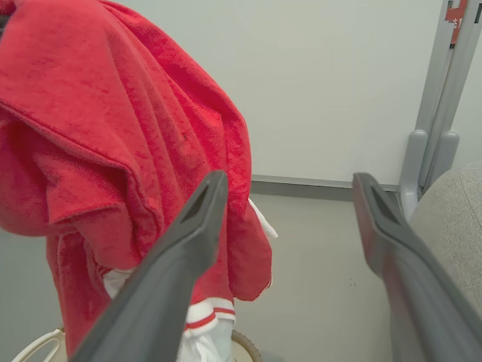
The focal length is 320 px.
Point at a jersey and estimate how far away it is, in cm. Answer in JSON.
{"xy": [92, 117], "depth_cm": 13.7}
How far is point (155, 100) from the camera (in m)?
0.171
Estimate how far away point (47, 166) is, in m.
0.131
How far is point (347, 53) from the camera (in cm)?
64.9
